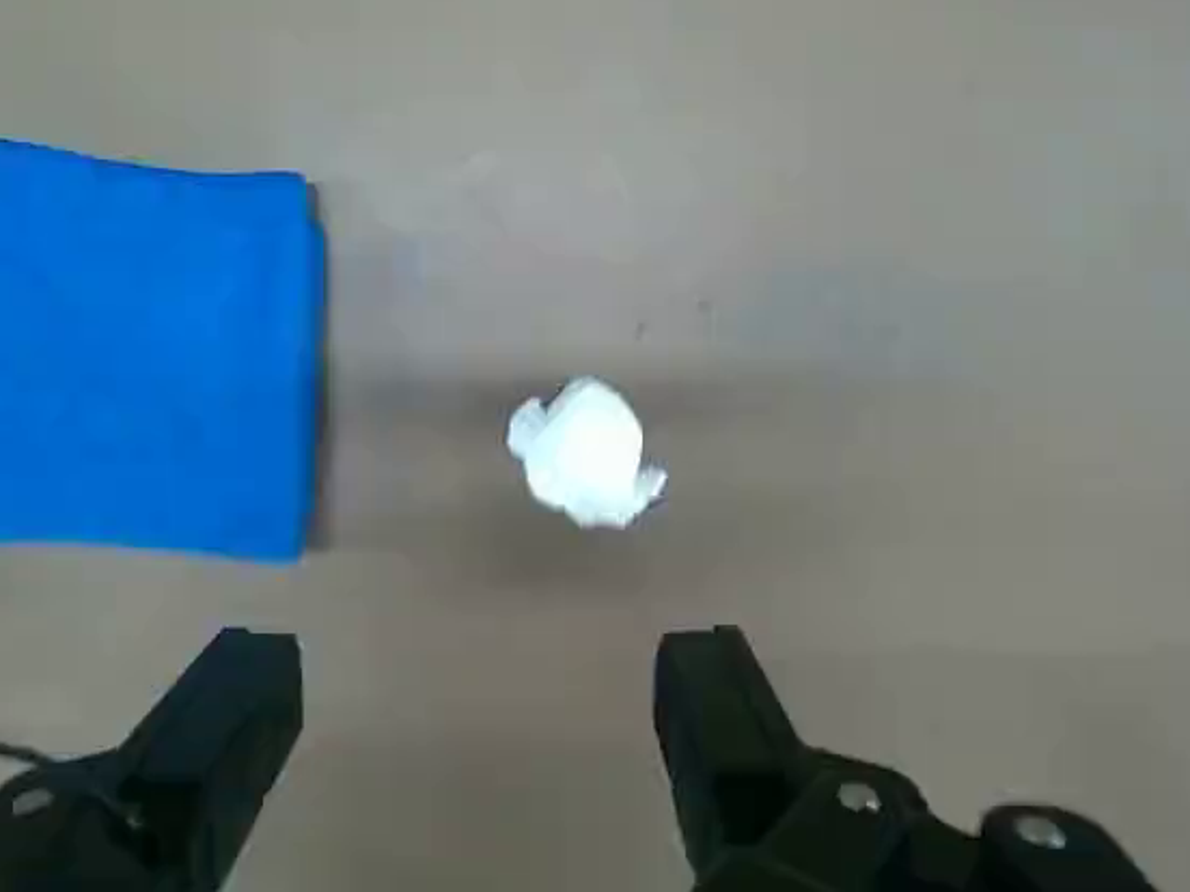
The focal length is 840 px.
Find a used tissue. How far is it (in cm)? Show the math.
Pixel: (576, 444)
Edge pixels: (557, 400), (620, 527)
Apparent size = sqrt((620 - 557)^2 + (527 - 400)^2) = 142 px
Physical size ≈ 7.3 cm
Depth = focal length * physical size / apparent size = 840 * 7.3 / 142 = 43.2 cm
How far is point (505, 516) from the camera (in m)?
0.429
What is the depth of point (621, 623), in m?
0.436
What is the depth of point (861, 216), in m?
0.411
